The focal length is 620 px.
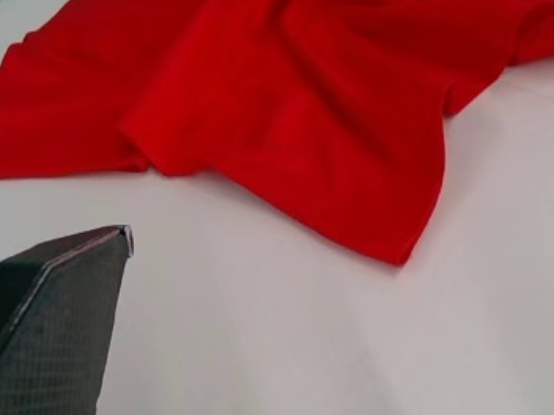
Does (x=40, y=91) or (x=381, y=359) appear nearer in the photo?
(x=381, y=359)

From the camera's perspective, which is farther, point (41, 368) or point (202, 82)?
point (202, 82)

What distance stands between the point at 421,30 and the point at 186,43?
0.12 metres

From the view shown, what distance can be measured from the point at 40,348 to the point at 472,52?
24.9cm

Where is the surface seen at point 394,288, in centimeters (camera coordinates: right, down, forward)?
(4.3, 3.0, 22.3)

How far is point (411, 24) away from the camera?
11.51 inches

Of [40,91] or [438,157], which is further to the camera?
[40,91]

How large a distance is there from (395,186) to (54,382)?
18.5cm

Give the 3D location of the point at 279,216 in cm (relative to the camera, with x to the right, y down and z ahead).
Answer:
(0.1, 0.4, 26.5)

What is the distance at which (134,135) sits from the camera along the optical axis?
288 millimetres

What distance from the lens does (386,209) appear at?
236 mm

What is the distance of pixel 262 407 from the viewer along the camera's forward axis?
20.2cm

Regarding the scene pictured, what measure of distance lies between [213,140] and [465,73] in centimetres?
11.9

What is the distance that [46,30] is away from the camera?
0.39 meters

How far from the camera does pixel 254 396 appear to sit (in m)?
0.21

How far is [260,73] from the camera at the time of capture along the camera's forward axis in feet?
1.04

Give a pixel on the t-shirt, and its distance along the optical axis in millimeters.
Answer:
(271, 62), 321 millimeters

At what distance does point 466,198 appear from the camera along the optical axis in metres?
0.25
